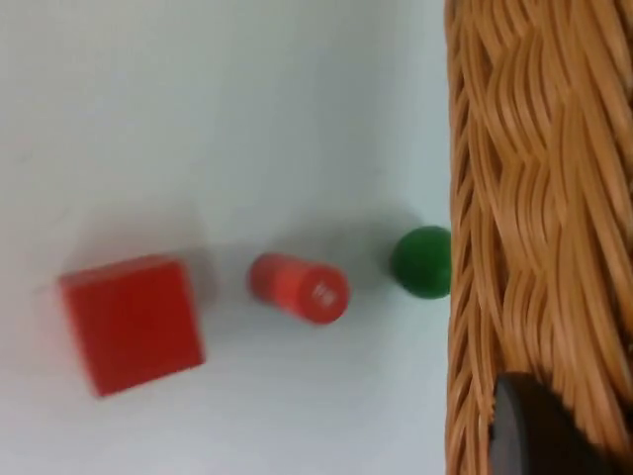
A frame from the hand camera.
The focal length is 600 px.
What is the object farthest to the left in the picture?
A red cube
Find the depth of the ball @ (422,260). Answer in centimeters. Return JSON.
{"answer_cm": 35.6}
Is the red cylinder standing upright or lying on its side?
Lying on its side
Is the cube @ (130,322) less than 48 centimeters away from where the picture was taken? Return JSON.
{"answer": true}
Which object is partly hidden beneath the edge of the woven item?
The green ball
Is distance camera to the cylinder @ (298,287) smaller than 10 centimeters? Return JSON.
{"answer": false}
